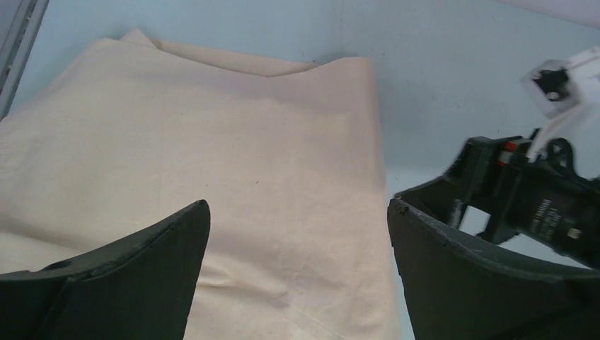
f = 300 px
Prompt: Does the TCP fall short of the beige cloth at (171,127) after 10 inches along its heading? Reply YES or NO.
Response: NO

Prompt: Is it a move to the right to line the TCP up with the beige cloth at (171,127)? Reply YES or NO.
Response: NO

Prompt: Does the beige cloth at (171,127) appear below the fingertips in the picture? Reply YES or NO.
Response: NO

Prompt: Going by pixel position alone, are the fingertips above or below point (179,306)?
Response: above

